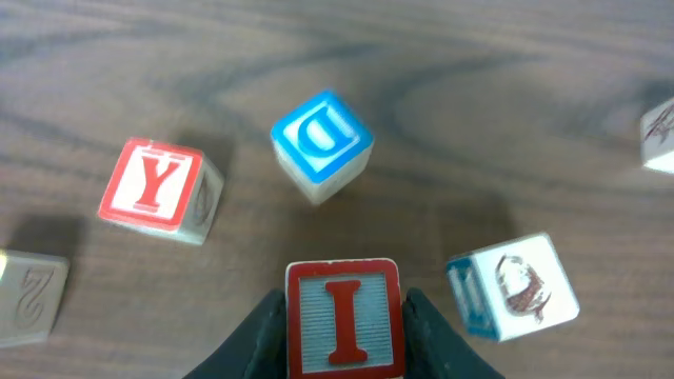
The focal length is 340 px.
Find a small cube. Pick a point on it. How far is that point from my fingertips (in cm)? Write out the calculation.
Where the fingertips would meet: at (336, 310), depth: about 9.5 cm
Small cube: at (34, 273), depth: about 12.3 cm
Forward = object depth - fingertip depth = 12.3 - 9.5 = 2.8 cm
Right of the fingertips: about -11.0 cm
Down from the fingertips: about -0.3 cm
Distance = sqrt(forward^2 + right^2 + down^2) = sqrt(2.8^2 + (-11.0)^2 + (-0.3)^2) = 11.4 cm
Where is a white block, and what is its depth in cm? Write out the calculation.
Position in the image: (658, 119)
Opposite edges: (657, 106), (657, 170)
Apparent size = 170 - 106 = 64 px
Real size: about 3.2 cm
Distance from the camera = focal length * real size / apparent size = 340 * 3.2 / 64 = 17.0 cm
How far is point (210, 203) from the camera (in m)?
0.141
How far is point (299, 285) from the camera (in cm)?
8.7
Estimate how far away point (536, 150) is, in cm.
16.7
